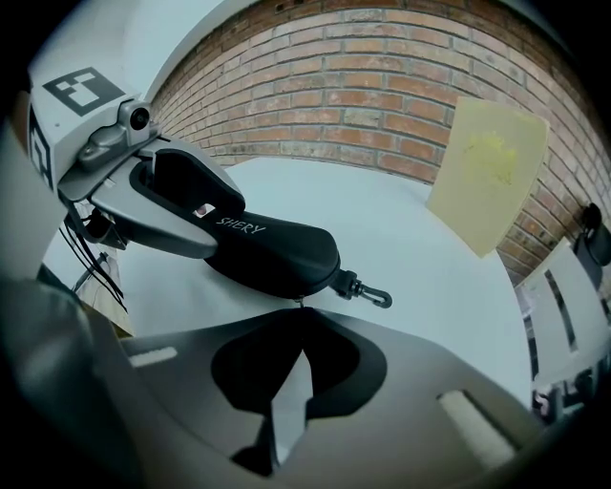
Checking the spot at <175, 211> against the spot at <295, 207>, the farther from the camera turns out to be the spot at <295, 207>.
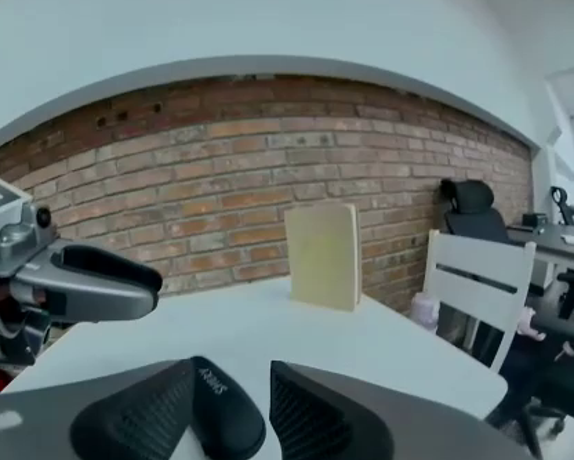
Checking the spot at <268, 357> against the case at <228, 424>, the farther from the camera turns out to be the spot at <268, 357>.
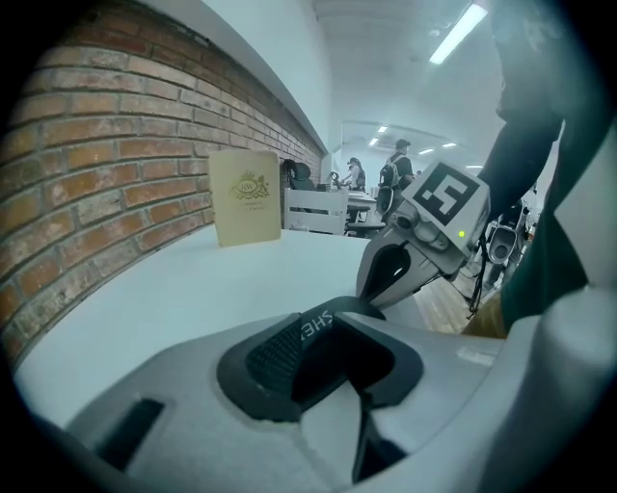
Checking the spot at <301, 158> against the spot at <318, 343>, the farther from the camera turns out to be the spot at <301, 158>.
